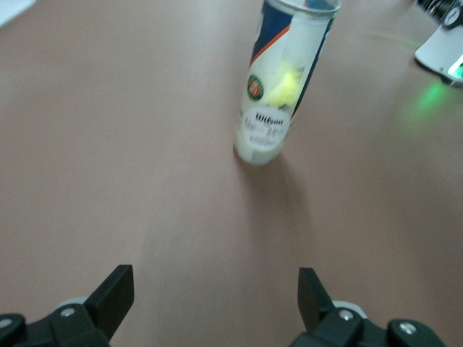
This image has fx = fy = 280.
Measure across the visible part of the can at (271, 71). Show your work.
True span ≈ 7.0 cm
Edges: (249, 63), (307, 86)
Span in pixels = √((307 - 249)² + (86 - 63)²) = 62 px
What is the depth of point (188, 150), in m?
0.400
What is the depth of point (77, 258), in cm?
27.8
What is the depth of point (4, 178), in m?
0.321
